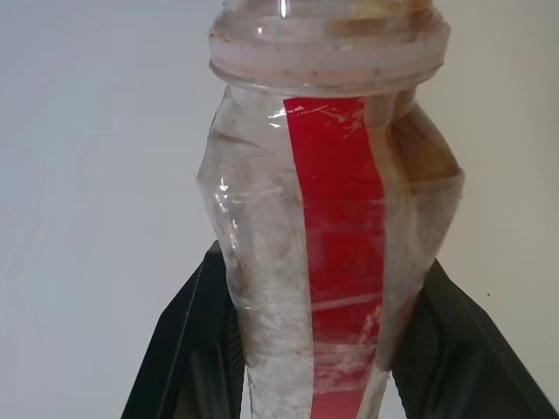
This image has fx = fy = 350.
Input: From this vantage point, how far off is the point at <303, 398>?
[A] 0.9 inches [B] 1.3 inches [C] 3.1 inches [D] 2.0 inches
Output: [C]
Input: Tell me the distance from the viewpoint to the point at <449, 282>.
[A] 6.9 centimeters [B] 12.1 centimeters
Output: [A]
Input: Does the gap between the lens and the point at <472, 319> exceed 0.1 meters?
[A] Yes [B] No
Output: [B]
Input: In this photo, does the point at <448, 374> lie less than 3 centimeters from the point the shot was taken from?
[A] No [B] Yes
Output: [A]
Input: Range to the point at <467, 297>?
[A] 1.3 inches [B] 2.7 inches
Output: [B]
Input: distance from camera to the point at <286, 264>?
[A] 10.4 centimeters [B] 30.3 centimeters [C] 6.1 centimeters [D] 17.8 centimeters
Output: [C]
